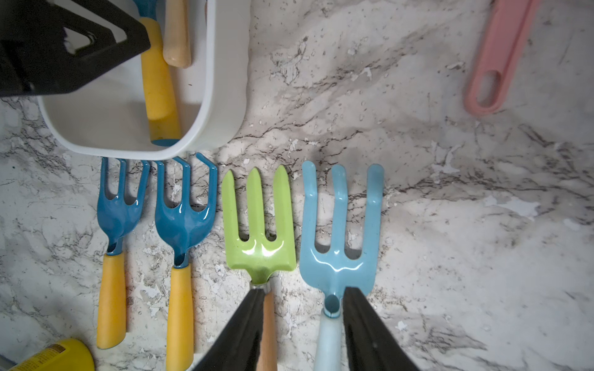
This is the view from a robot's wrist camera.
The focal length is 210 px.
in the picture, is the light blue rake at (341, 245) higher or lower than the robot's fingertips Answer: higher
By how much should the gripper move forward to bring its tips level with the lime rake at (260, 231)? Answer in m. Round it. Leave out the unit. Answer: 0.09
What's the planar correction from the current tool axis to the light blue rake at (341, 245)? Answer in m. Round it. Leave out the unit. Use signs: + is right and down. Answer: [0.03, 0.03]
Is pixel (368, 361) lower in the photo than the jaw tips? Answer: yes
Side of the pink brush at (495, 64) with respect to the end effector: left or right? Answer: right
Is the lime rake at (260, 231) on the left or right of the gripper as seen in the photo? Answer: left
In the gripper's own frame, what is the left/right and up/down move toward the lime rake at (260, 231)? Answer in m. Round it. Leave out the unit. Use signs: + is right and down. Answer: [-0.04, 0.03]
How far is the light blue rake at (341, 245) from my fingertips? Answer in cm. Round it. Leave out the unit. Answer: 9
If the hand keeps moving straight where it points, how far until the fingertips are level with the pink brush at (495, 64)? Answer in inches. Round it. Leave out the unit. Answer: 4
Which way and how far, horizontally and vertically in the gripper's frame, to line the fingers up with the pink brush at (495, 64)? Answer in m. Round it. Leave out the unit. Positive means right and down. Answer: [0.13, -0.09]
